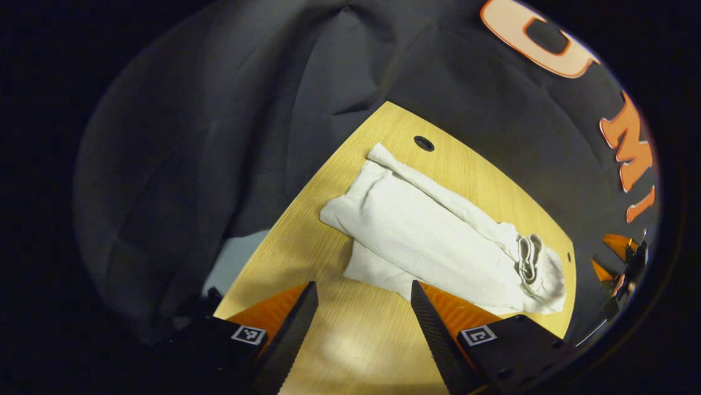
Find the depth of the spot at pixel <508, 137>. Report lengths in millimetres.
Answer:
about 413 mm
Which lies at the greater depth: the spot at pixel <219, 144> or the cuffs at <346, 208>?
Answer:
the spot at pixel <219, 144>
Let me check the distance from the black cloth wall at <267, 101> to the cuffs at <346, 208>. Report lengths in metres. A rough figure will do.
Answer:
about 0.39 m
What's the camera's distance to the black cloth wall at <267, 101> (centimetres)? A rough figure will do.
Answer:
about 41 cm
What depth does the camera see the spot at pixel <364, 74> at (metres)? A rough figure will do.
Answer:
about 0.38 m
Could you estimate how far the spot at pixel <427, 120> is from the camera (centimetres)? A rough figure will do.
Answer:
about 51 cm
